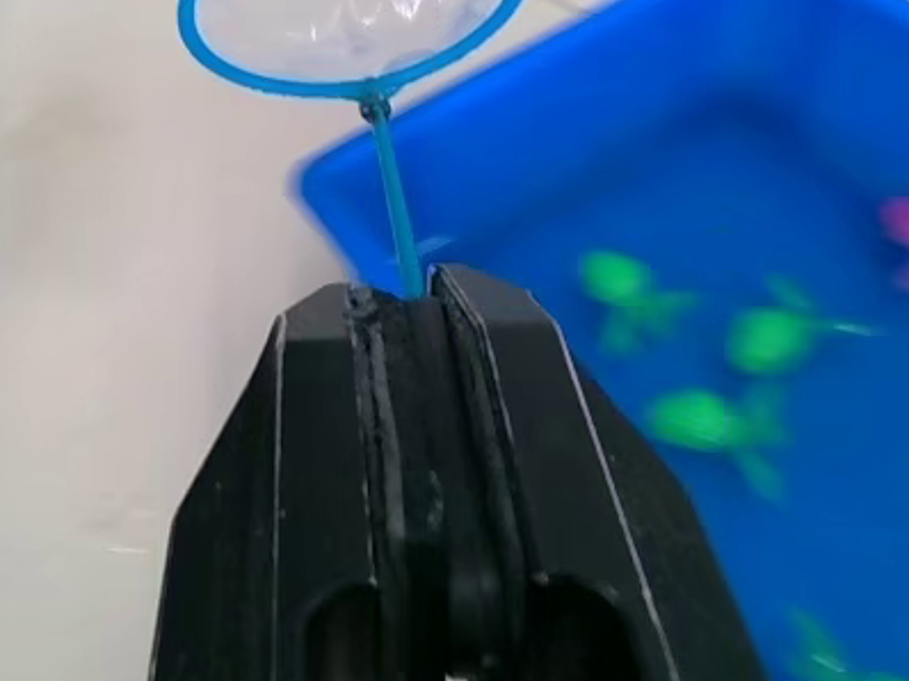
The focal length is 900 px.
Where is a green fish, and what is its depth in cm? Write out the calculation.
Location: (615, 279)
Edges: (581, 276), (667, 333)
Span in the image = √((667 − 581)² + (333 − 276)²) = 103 px
Physical span ≈ 3.4 cm
Distance from the camera = focal length × physical span / span in the image = 900 × 3.4 / 103 = 29.7 cm
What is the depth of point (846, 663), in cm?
22.1
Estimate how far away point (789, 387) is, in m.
0.270
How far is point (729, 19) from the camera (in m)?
0.322
